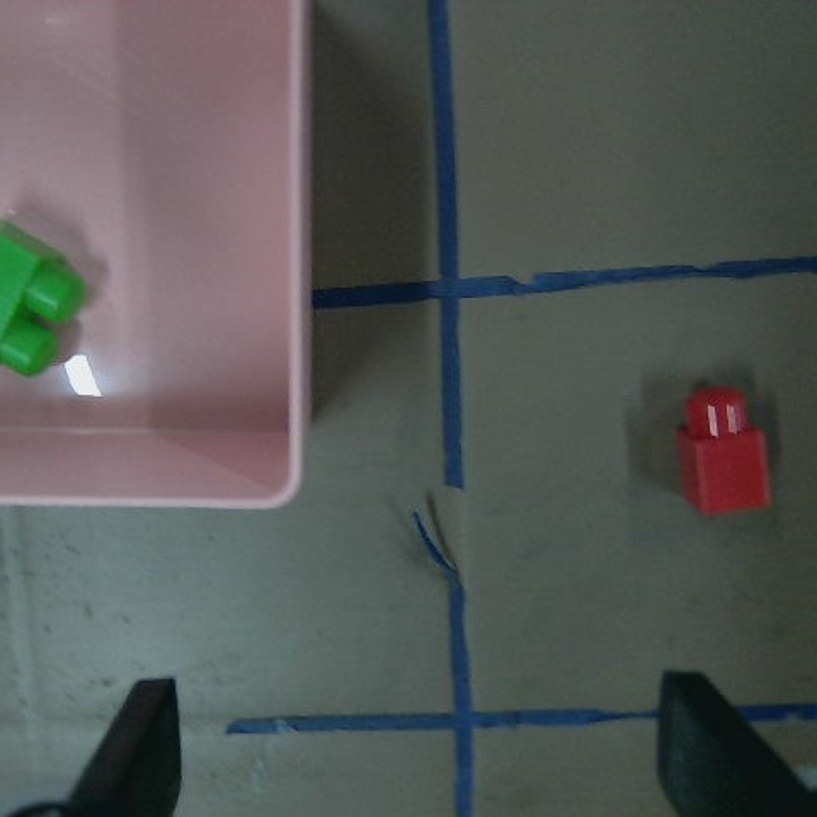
Q1. If the image were displayed upside down on a monitor, which of the green block at (5, 281) or the red block at (720, 450) would a viewer see further down the screen?
(A) the green block
(B) the red block
A1. A

Q2. If a scanner swept across the photo starting from its left edge, which would it reach first, the green block at (5, 281) or the red block at (720, 450)?
(A) the red block
(B) the green block
A2. B

Q3. Interpolating halfway from the green block at (5, 281) toward the red block at (720, 450), is the new point to the left or right of where you started?
(A) left
(B) right
A3. B

